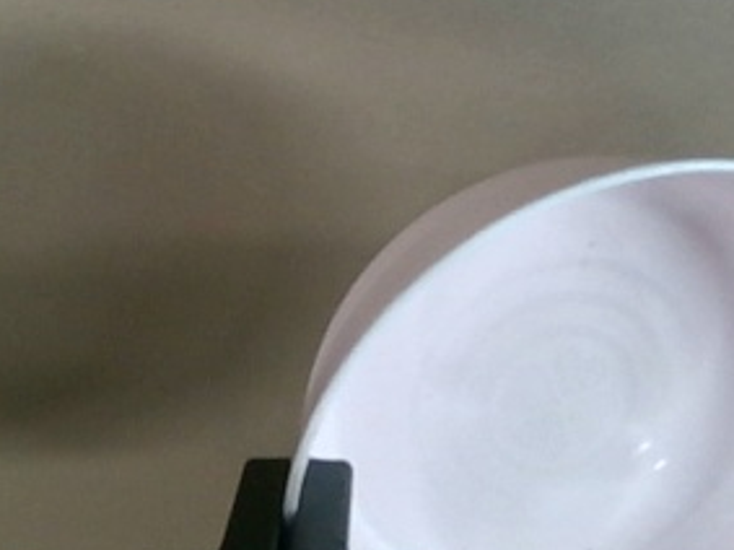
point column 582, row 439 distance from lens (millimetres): 200
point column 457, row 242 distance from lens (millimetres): 152
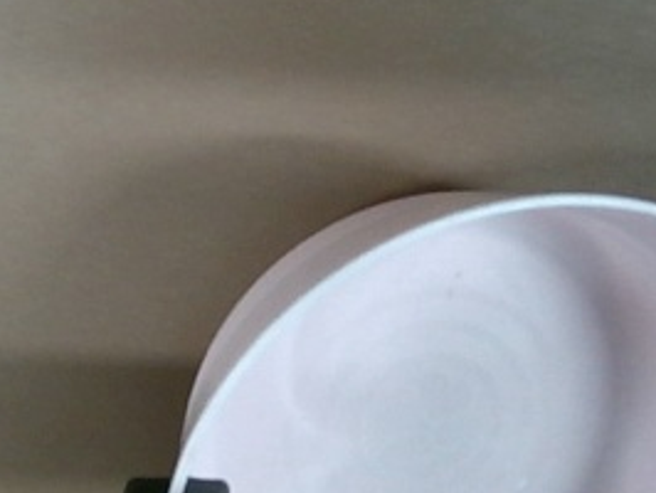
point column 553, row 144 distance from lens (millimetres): 189
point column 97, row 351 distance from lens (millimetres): 188
